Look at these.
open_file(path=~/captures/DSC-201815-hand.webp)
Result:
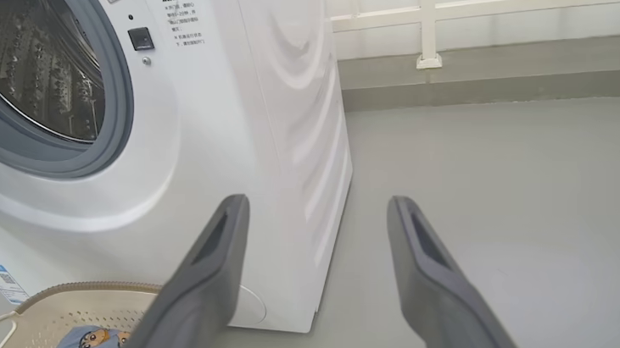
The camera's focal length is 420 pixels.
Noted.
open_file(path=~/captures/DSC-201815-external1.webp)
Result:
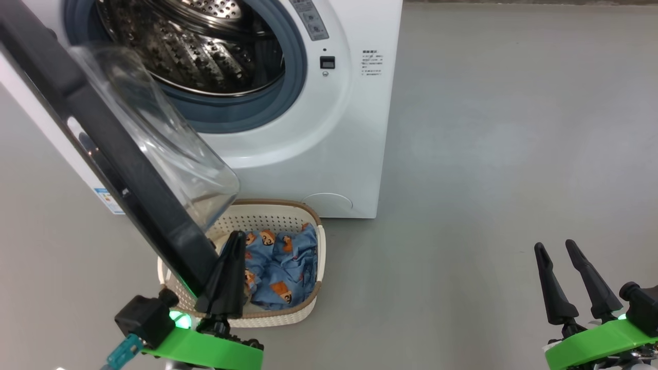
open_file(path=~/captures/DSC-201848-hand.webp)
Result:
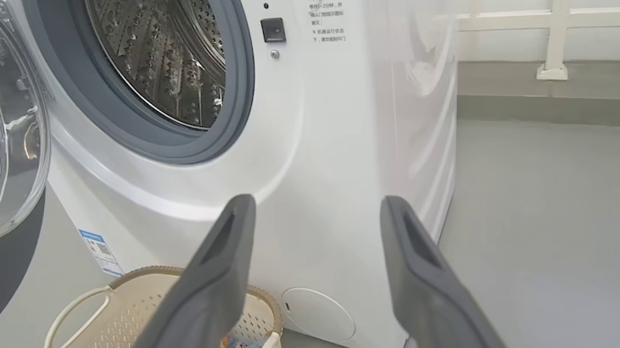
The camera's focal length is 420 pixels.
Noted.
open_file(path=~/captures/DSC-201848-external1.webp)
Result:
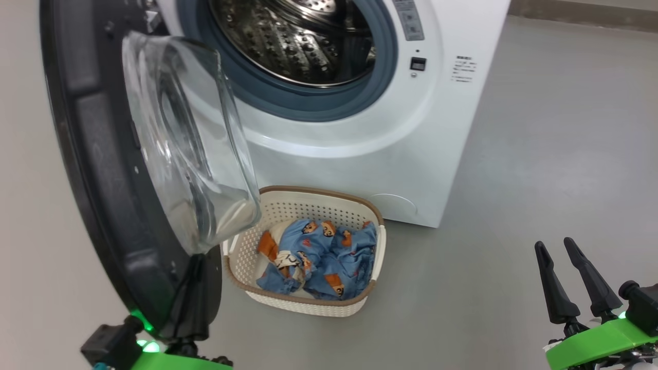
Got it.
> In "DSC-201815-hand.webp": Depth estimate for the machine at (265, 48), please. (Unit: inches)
18.1
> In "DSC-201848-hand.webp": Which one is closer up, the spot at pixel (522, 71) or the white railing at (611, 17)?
white railing at (611, 17)
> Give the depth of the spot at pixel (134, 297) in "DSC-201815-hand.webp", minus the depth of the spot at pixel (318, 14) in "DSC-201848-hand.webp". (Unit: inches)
10.1
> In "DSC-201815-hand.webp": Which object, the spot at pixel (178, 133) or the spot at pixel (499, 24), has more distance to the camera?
spot at pixel (499, 24)
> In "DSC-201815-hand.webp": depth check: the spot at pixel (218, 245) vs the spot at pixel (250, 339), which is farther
spot at pixel (250, 339)
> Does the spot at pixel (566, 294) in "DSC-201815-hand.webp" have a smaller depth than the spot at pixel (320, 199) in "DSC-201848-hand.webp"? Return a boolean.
false
